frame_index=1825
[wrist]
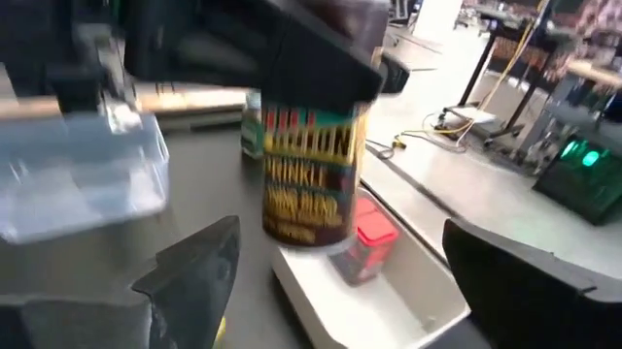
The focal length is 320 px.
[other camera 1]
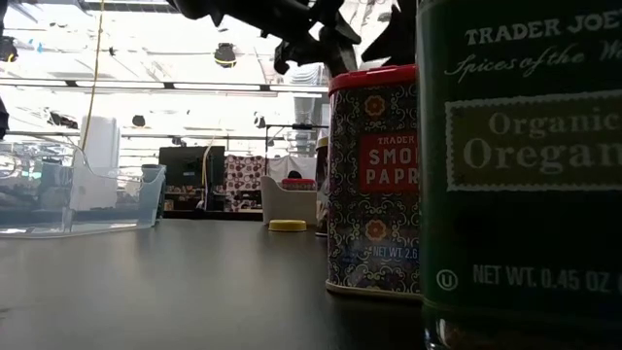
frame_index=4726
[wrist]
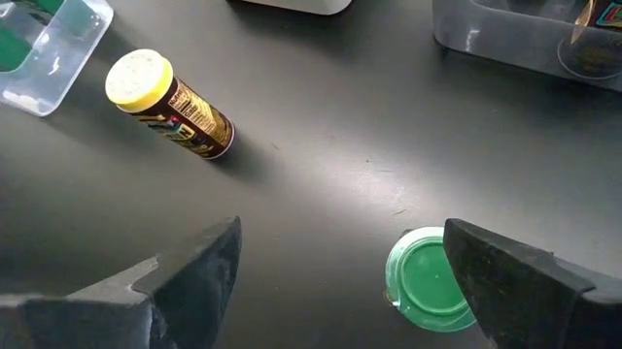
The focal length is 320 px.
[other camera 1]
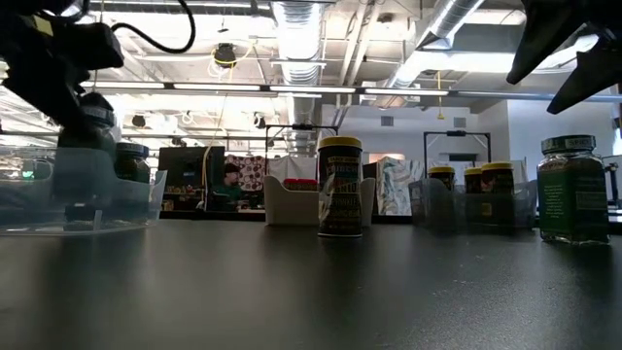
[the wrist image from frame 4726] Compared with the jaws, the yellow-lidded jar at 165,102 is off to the left.
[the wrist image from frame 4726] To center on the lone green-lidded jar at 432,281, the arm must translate right.
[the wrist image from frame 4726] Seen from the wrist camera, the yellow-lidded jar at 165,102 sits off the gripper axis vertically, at 1.0 in up.
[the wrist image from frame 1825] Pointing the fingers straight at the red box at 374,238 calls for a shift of 2.1 in right and 5.1 in down.
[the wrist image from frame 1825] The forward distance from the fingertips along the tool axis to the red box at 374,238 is 8.2 in.
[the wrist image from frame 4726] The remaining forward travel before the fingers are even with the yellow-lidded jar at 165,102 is 5.8 in.
